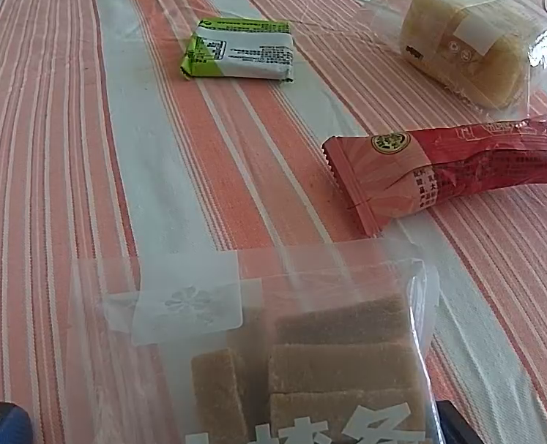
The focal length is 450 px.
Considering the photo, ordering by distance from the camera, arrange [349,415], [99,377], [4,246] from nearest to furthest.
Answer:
[349,415] < [99,377] < [4,246]

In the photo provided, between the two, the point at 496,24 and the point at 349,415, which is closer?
the point at 349,415

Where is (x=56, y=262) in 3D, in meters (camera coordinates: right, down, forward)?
(-0.070, 0.012, 0.134)

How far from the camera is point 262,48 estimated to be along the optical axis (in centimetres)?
21.8

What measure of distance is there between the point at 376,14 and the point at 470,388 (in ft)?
0.691

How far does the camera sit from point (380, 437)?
82 mm

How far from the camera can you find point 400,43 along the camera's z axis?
23.5cm

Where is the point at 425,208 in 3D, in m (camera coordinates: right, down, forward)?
(0.058, -0.006, 0.165)

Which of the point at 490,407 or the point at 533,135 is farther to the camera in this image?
the point at 533,135

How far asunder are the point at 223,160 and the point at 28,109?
0.350 feet

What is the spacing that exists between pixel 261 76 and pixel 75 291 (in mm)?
137

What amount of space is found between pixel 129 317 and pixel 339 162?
3.61 inches

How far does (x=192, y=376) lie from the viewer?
0.095m

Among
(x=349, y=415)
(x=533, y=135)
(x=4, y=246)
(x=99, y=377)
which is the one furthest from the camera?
(x=533, y=135)

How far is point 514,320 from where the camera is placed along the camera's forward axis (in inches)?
5.30

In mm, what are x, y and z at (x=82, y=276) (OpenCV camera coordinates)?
(-60, 16, 132)

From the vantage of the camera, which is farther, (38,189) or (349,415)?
(38,189)

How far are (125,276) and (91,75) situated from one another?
13.5cm

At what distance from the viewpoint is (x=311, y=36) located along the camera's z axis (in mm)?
257

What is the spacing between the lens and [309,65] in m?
0.232

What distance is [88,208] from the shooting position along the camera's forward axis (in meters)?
0.151

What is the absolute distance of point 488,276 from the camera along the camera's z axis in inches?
5.75

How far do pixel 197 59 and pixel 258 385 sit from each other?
167 mm
